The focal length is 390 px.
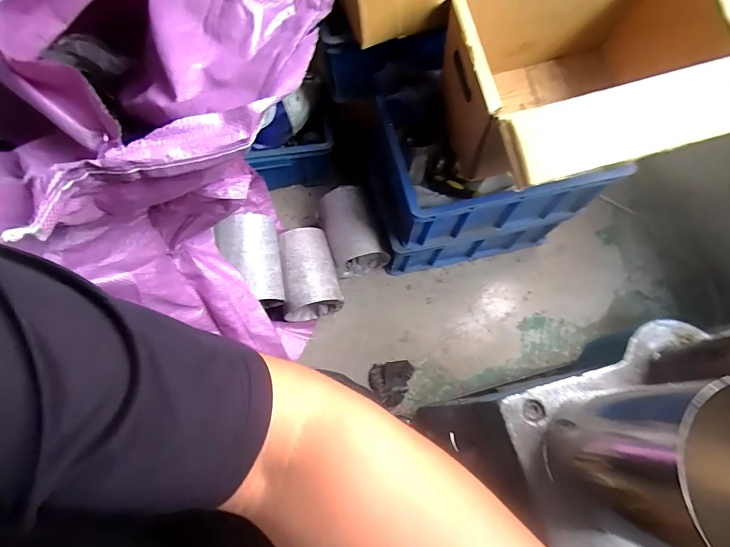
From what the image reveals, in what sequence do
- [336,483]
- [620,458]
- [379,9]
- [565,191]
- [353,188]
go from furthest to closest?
[353,188]
[565,191]
[379,9]
[620,458]
[336,483]

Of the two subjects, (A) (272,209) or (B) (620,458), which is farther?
(A) (272,209)

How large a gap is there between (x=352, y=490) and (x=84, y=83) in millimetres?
442

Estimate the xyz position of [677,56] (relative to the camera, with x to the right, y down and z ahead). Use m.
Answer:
(0.424, -0.294, 0.530)

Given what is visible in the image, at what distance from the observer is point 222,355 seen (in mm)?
217

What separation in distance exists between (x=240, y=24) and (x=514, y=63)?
0.46m

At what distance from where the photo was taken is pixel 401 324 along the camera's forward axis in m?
0.85

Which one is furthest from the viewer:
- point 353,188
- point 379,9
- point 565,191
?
point 353,188

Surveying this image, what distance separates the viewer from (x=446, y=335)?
33.41 inches

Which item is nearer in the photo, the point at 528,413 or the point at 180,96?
the point at 528,413

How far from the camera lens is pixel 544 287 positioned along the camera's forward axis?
897mm

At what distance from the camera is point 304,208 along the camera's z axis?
0.96 m

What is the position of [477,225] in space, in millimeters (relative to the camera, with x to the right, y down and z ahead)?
(218, -93, 753)

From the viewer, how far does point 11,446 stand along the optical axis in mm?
147

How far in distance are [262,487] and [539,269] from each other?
851mm

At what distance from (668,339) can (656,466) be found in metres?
0.17

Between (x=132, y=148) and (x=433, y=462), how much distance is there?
0.38 metres

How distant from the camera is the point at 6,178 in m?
0.47

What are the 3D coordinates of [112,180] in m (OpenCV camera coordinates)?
(-0.252, -0.093, 0.390)

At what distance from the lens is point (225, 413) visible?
7.45 inches

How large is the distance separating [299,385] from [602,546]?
0.34m

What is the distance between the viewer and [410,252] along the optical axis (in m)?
0.77
